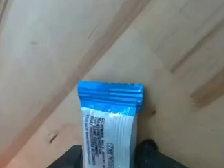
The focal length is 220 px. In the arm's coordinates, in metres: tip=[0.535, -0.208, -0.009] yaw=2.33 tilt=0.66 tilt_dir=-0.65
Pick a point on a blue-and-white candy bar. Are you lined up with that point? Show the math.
Blue-and-white candy bar: pixel (108, 157)
Going straight down, the gripper lands at: (114, 154)
Error right in the image ~ 0.005 m (as if seen from straight overhead; perspective puts the point's pixel left of the landing spot)
Error up in the image ~ 0.009 m
Image right, in the arm's axes = (cos(yaw), sin(yaw)) = (cos(2.33), sin(2.33)) = (-0.688, 0.725)
Image up, in the arm's axes = (-sin(yaw), cos(yaw)) = (-0.725, -0.688)
Move = error right * image right + error up * image up = 0.005 * (-0.688, 0.725) + 0.009 * (-0.725, -0.688) = (-0.010, -0.003) m
New position = tip + move = (0.535, -0.208) + (-0.010, -0.003) = (0.525, -0.211) m
Length of the move = sqrt((-0.010)**2 + (-0.003)**2) = 0.010 m
Lined up (within 0.02 m)? 0.010 < 0.02, so yes
